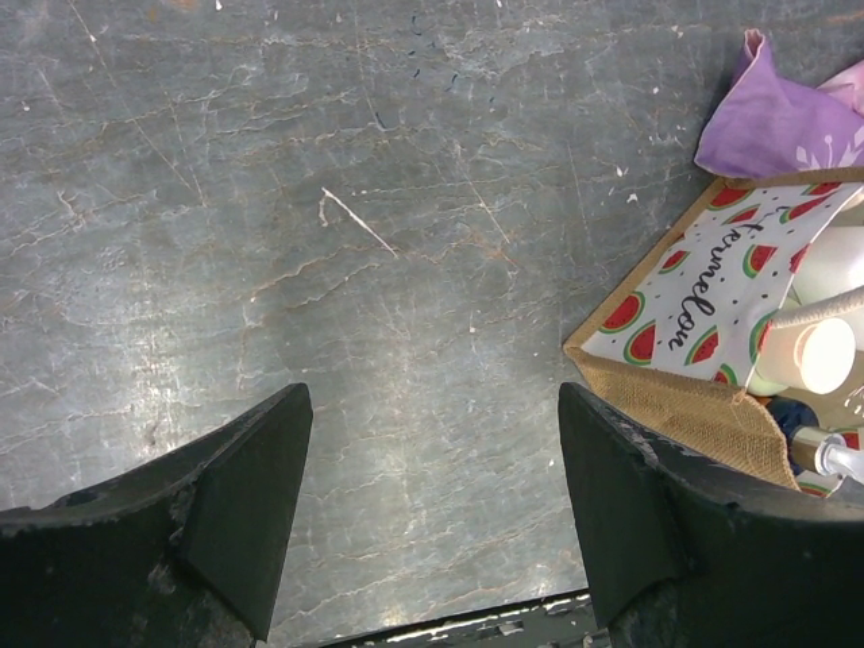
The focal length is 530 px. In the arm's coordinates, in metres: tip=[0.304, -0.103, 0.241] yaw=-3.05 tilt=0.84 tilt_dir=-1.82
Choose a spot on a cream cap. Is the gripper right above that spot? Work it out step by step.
Cream cap: at (822, 354)
Spot straight below the gripper: (320, 320)
Offset right in the image: about 0.273 m
Offset up in the image: about -0.019 m
Image right, in the arm's axes = (cos(yaw), sin(yaw)) = (cos(-3.05), sin(-3.05)) = (-0.996, -0.091)
Image up, in the arm's axes = (-sin(yaw), cos(yaw)) = (0.091, -0.996)
Move = offset right * image right + offset up * image up = 0.273 * (-0.996, -0.091) + (-0.019) * (0.091, -0.996) = (-0.274, -0.006) m
New position = tip + move = (0.304, -0.103) + (-0.274, -0.006) = (0.030, -0.109) m
Length of the move = sqrt((-0.274)^2 + (-0.006)^2) = 0.274 m
Lined up (within 0.02 m)? 0.274 >= 0.02, so no
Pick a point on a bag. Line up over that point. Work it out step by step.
Bag: at (699, 396)
Spot straight below the gripper: (320, 320)
Offset right in the image: about 0.205 m
Offset up in the image: about -0.044 m
Image right, in the arm's axes = (cos(yaw), sin(yaw)) = (cos(-3.05), sin(-3.05)) = (-0.996, -0.091)
Image up, in the arm's axes = (-sin(yaw), cos(yaw)) = (0.091, -0.996)
Move = offset right * image right + offset up * image up = 0.205 * (-0.996, -0.091) + (-0.044) * (0.091, -0.996) = (-0.208, 0.025) m
New position = tip + move = (0.304, -0.103) + (-0.208, 0.025) = (0.096, -0.078) m
Length of the move = sqrt((-0.208)^2 + 0.025^2) = 0.209 m
Lined up already (within 0.02 m)? 0.209 >= 0.02, so no
